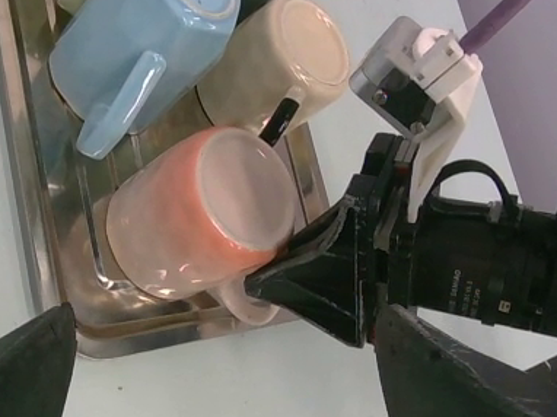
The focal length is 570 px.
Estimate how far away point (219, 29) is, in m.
0.30
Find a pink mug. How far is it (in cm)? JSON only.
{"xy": [196, 217], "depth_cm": 29.2}
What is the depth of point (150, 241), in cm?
31.2
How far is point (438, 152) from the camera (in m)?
0.24
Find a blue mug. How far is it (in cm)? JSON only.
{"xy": [145, 35], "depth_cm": 30.0}
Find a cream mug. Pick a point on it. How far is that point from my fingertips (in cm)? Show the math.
Where the fingertips would meet: at (222, 318), depth ≈ 14.9 cm
Cream mug: at (290, 57), depth ≈ 37.9 cm
Forward = object depth - fingertip depth = 37.9 - 14.9 = 23.0 cm
Right of the fingertips ≈ 4.3 cm
Down from the fingertips ≈ -14.7 cm
Distance = sqrt(forward^2 + right^2 + down^2) = sqrt(23.0^2 + 4.3^2 + (-14.7)^2) = 27.6 cm
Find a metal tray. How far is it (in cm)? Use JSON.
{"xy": [108, 334], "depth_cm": 33.4}
